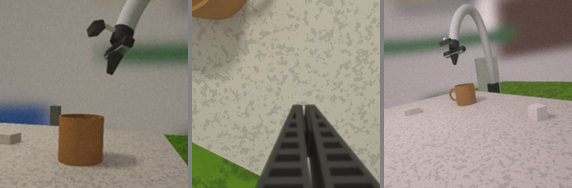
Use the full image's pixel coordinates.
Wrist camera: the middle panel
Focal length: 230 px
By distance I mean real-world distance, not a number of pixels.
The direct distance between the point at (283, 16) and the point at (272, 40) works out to 0.032 meters.
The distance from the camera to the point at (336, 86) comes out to 0.291 meters.
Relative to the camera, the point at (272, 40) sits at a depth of 0.283 meters.
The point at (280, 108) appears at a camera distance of 0.304 meters.
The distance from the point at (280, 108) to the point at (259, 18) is 0.117 meters.
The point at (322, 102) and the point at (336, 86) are 0.027 meters apart.
